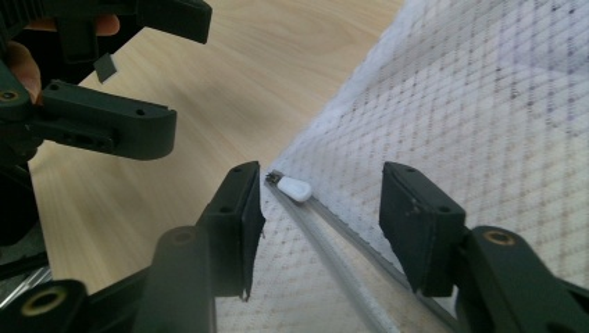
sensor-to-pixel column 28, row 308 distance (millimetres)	50
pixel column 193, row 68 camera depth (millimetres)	270
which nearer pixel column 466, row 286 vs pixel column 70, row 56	pixel column 466, row 286
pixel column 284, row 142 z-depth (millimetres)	189
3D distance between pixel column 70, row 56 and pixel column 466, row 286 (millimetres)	214
